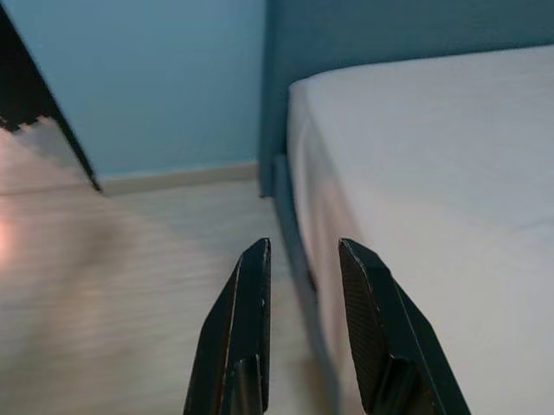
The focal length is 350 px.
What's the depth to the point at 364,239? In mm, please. The point at 364,239 sits about 417 millimetres away.
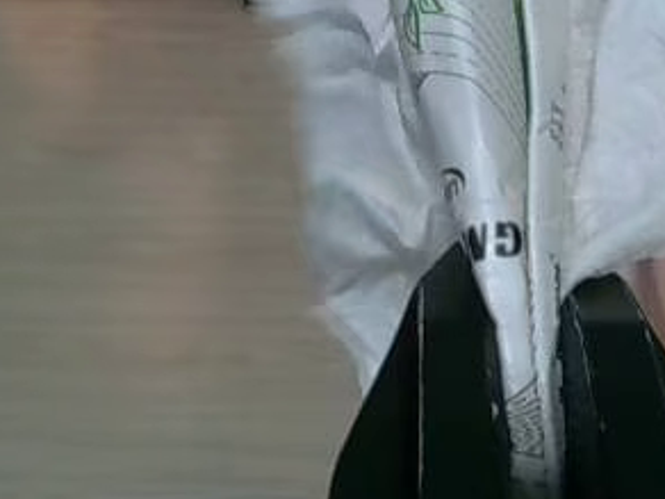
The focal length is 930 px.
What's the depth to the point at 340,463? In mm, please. The point at 340,463 sits about 76 millimetres away.
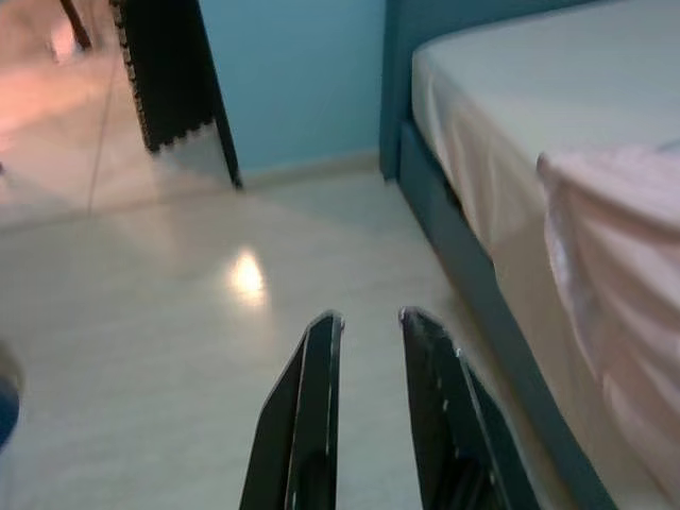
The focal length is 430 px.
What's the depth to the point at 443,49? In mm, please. The point at 443,49 sits about 959 millimetres away.
